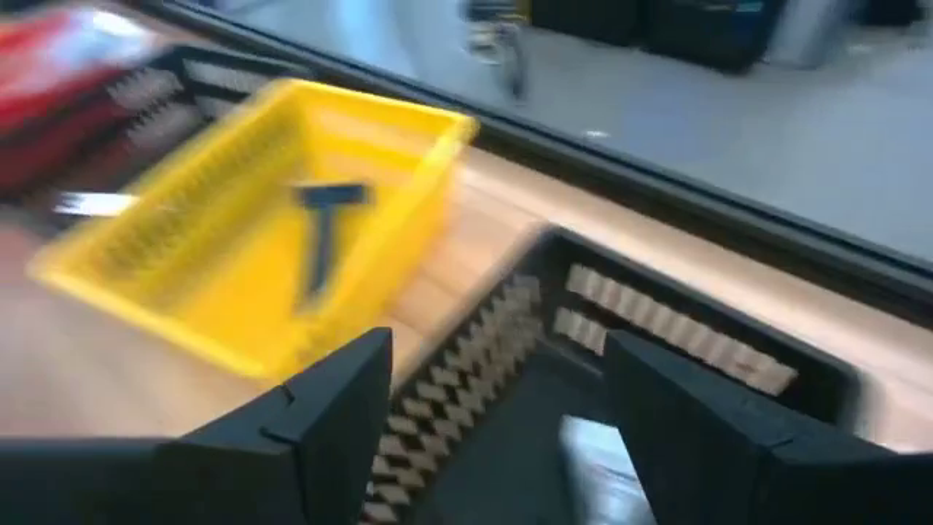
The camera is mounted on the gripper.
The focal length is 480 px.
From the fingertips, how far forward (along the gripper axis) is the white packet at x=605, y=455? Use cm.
about 3.2 cm

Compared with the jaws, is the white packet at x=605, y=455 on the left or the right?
right

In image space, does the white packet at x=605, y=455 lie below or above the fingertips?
below

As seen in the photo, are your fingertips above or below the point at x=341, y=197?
below

